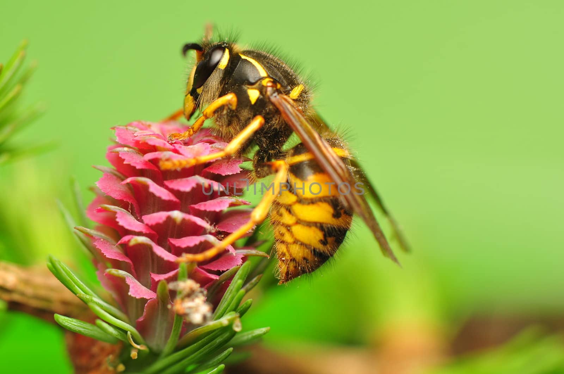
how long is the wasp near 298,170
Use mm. 18 millimeters, roughly.
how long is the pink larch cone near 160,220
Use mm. 11 millimeters, roughly.
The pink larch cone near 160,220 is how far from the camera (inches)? The depth is 1.4 inches.
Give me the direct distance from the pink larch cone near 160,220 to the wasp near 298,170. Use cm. roughly 1.2 centimeters
